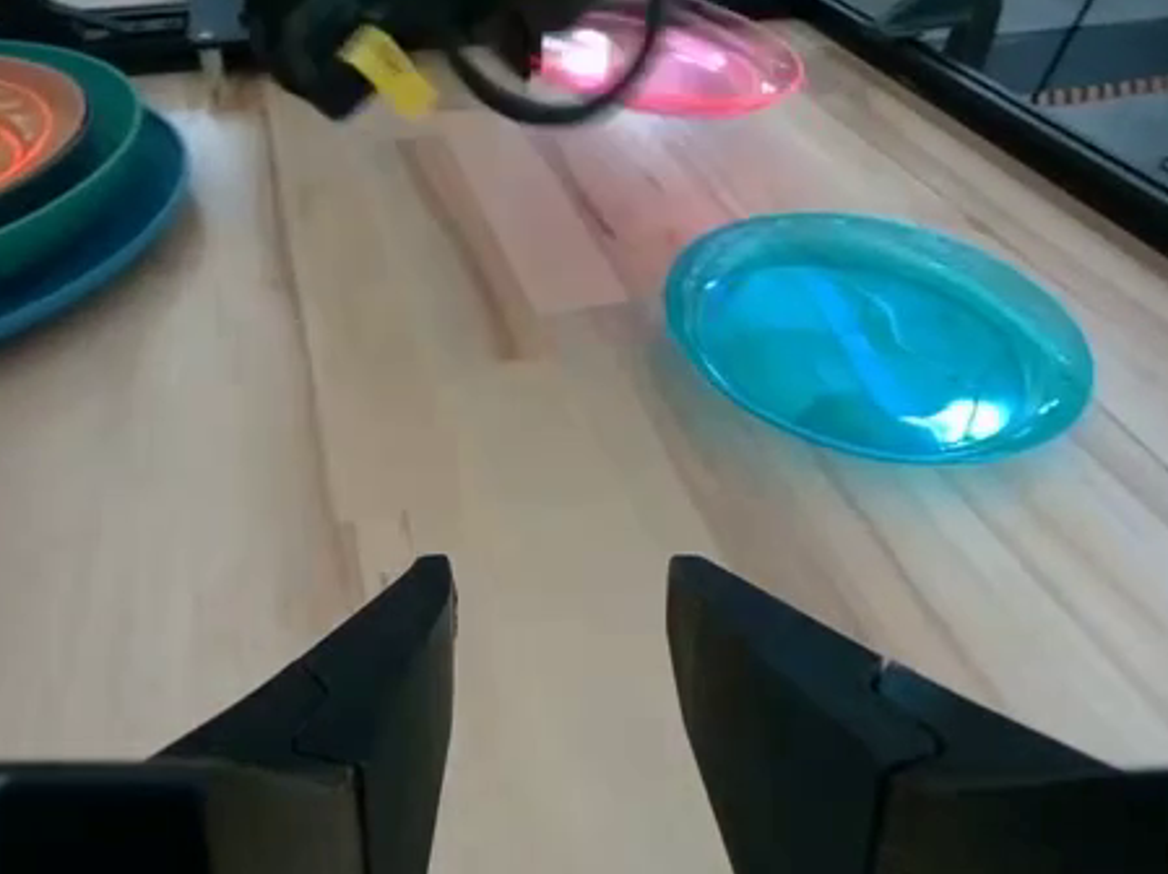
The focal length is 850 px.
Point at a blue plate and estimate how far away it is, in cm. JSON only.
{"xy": [867, 331], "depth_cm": 34.0}
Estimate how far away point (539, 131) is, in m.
0.476
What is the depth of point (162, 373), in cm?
32.1
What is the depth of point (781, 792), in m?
0.076
